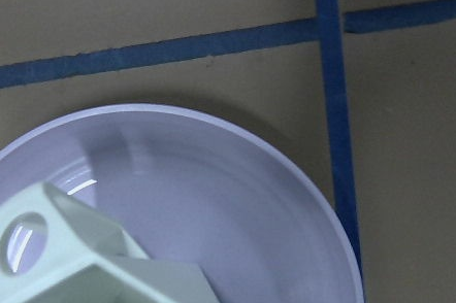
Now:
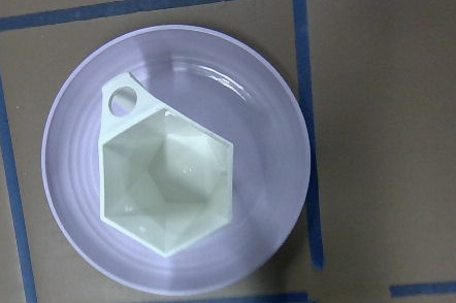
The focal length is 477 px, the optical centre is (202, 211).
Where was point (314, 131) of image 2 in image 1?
[359, 250]
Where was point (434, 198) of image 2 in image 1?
out of view
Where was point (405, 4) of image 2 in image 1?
out of view
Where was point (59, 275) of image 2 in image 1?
out of view
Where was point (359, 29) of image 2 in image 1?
[427, 94]
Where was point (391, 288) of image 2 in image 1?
out of view
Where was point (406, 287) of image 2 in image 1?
out of view
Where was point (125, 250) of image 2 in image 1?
out of view
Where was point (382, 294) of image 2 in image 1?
out of view
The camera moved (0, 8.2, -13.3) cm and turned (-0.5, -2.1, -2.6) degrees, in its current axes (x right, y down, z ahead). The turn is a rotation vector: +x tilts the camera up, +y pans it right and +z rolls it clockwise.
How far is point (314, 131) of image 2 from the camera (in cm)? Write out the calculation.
In image 1: (359, 250)
Lens distortion: small
With the camera's turn undone = (359, 250) rotated by (0.5, 2.1, 2.6) degrees = (377, 254)
Disparity in y = 254 - 131 = 123 px
Pixels from centre = 254 - 211 = 43 px
Depth = (focal length × move down - pixels from centre × move ahead) / disparity = (477 × 8.2 - 43 × (-13.3)) / 123 = (3911.4 - (-571.9)) / 123 = 4483.3 / 123 = 36.4 cm
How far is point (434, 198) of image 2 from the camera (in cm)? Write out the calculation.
In image 1: out of view, so can't triangulate
Depth by eye ≈ 36.5 cm
